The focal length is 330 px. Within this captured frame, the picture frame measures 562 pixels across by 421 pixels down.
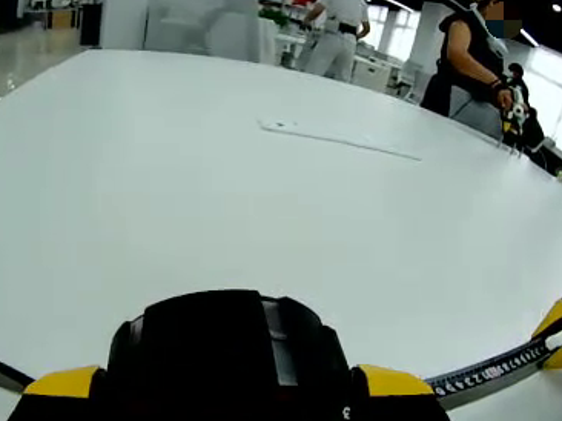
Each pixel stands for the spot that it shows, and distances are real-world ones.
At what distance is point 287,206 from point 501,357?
0.233 m

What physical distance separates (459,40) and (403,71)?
368.9 cm

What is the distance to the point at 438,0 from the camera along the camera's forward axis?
4.779m

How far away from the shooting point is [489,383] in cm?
17.2

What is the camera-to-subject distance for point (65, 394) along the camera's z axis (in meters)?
0.069

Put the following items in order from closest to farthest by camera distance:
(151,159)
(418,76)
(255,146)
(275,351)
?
(275,351), (151,159), (255,146), (418,76)

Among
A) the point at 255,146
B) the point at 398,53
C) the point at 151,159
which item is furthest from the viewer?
the point at 398,53

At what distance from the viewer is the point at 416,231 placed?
1.093 ft

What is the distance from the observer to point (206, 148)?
36.2 cm

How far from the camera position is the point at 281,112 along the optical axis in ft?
1.822

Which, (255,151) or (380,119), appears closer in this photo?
(255,151)

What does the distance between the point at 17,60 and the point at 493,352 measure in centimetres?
501.0

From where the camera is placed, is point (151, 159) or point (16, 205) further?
point (151, 159)

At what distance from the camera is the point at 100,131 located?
13.36 inches

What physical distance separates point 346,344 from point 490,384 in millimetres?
121

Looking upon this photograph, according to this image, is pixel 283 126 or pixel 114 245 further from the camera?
pixel 283 126

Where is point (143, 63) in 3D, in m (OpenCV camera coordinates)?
(-0.329, -0.368, 0.692)

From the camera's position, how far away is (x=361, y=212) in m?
0.329

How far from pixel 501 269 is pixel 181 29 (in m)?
1.125

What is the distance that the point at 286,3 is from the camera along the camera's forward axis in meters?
5.405

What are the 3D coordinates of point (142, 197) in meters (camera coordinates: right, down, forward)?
(-0.116, -0.012, 0.255)

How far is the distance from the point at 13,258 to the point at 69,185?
0.098 meters

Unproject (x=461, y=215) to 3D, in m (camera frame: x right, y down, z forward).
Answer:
(0.257, 0.005, 0.409)
